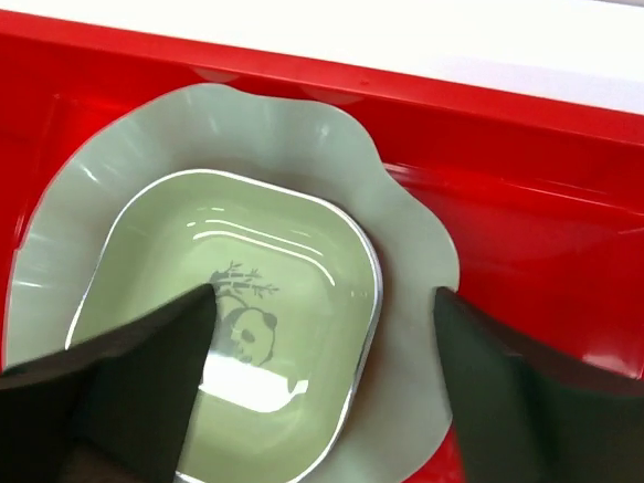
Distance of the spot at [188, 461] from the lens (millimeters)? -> 207 millimeters
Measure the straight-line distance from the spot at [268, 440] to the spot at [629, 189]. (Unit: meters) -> 0.216 meters
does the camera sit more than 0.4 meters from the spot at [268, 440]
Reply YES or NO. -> NO
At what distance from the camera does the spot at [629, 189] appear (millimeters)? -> 202 millimeters
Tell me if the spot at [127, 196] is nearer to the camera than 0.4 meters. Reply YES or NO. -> YES
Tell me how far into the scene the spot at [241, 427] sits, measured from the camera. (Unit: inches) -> 9.0 inches
